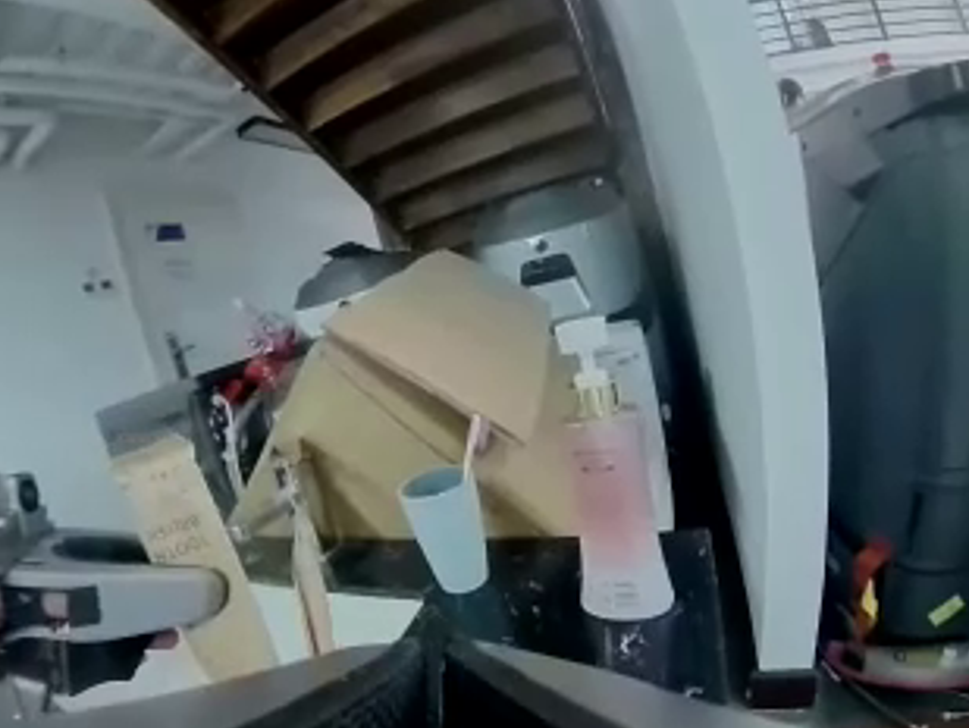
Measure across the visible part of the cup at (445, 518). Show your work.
Actual size ~ 13.1 cm
Opposite edges: (430, 471), (469, 587)
Apparent size = sqrt((469 - 430)**2 + (587 - 471)**2) = 122 px
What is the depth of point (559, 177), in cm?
226.3
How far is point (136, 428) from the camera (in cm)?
109.8
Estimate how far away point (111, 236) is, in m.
2.353
